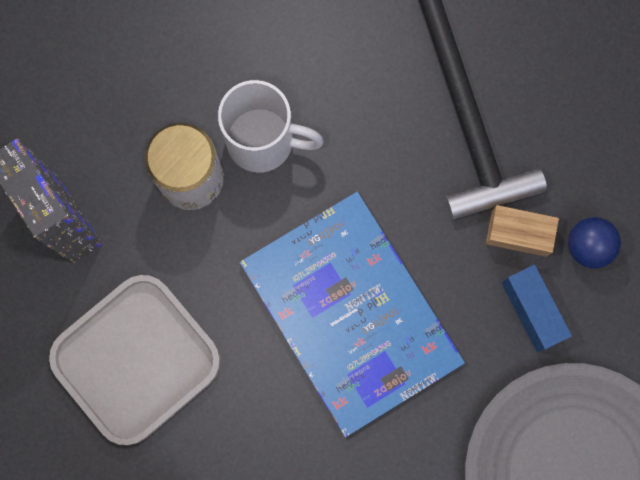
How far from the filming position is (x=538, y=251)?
1248 mm

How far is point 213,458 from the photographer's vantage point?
4.046 ft

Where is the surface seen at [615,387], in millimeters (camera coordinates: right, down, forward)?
(322, 161, 1231)

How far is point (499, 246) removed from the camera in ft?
4.158

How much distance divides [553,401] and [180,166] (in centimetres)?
47.7

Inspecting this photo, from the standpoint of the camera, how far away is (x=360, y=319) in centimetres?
124.1

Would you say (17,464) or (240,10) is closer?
(17,464)

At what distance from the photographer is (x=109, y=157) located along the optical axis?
1.287 meters

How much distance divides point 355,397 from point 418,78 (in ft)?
1.222

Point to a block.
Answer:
(522, 231)

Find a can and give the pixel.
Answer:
(184, 166)

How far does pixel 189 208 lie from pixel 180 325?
13.1 cm

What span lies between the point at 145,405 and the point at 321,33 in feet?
1.537

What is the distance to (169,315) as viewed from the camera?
1255 millimetres

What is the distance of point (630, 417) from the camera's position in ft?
4.039

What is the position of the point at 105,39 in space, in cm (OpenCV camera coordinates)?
(-24.8, -23.2, 130.9)

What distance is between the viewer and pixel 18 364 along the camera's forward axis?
1249mm
